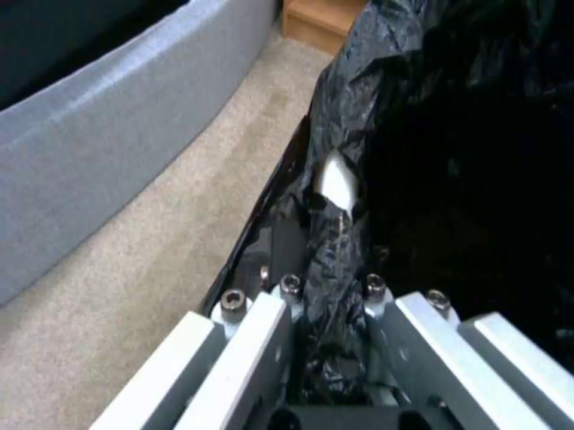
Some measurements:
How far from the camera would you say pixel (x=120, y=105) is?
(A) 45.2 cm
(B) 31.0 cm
A
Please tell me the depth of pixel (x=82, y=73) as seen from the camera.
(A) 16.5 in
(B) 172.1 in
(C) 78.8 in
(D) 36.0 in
A
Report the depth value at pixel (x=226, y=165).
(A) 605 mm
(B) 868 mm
A
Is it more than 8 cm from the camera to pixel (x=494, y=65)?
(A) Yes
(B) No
A
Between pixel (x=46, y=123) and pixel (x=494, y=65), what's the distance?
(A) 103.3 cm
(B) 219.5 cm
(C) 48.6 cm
C
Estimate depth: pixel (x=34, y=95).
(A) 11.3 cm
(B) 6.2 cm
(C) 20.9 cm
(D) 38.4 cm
D
